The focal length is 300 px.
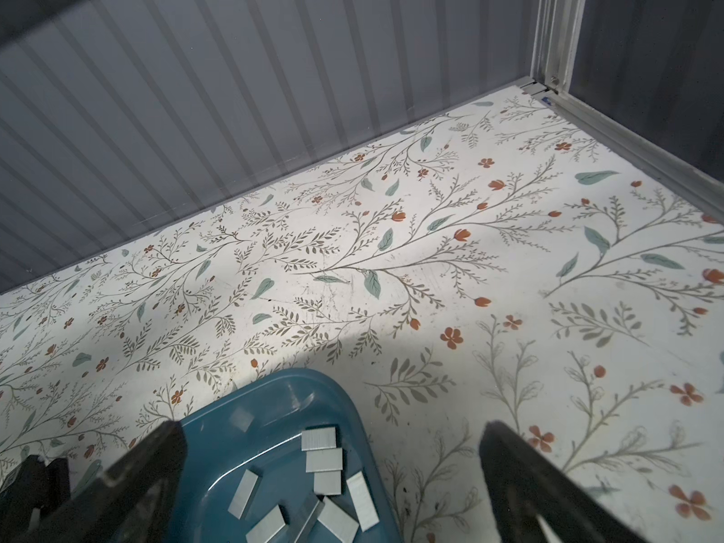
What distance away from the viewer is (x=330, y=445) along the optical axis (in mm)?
218

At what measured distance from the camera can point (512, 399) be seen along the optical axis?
0.217m

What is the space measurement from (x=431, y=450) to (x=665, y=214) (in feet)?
0.843

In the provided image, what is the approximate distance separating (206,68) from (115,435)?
1.407ft

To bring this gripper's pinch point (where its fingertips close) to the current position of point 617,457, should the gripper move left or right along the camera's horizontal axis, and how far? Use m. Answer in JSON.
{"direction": "right", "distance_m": 0.152}

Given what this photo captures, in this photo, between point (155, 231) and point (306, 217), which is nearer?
point (306, 217)

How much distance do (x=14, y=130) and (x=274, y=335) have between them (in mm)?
499

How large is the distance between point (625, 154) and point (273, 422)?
15.73 inches

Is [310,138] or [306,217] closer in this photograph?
[306,217]

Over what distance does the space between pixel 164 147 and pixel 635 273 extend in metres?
0.585

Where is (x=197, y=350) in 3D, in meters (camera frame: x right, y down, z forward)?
(-0.179, 0.080, 0.315)

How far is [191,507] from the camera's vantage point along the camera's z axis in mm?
213

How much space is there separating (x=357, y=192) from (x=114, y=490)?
0.371 meters

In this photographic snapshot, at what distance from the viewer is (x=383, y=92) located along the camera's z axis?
1.514 feet

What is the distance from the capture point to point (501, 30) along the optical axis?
43.6 cm

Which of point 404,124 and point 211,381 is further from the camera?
point 404,124

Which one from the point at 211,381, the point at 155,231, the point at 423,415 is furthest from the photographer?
the point at 155,231

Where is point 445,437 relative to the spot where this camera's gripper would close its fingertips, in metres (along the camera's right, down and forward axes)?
(0.065, 0.055, 0.117)

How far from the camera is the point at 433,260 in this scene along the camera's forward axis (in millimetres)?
303

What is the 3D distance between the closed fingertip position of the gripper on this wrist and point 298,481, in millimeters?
152

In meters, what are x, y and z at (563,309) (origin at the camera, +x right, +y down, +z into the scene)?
(0.149, 0.026, 0.244)

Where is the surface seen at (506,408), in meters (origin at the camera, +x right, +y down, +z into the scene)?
(0.094, 0.085, 0.214)

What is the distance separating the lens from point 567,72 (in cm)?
45.7

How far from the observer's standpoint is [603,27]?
38.5cm

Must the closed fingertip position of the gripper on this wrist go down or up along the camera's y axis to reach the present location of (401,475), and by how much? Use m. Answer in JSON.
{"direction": "down", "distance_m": 0.076}

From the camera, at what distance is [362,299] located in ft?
0.978

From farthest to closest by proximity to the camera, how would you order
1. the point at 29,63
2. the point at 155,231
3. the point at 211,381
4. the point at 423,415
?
the point at 155,231 > the point at 29,63 > the point at 211,381 > the point at 423,415
